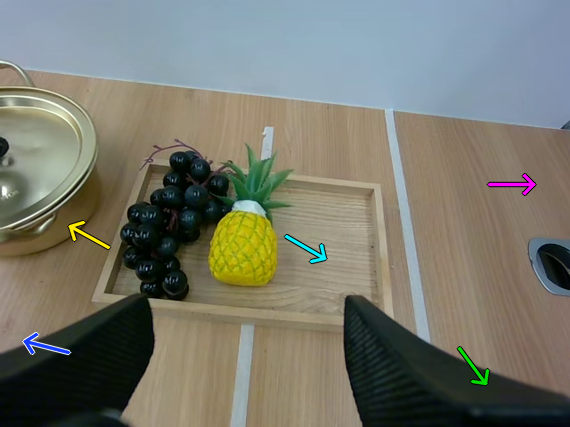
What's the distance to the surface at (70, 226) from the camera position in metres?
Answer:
Roughly 0.324 metres.
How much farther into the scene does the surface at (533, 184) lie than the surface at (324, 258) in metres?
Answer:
Approximately 0.090 metres.
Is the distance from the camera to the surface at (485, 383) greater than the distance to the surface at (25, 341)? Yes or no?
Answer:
no
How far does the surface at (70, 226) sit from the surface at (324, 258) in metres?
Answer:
The distance is about 0.246 metres.
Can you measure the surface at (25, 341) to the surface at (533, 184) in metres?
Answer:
Best guess: 0.574 metres.
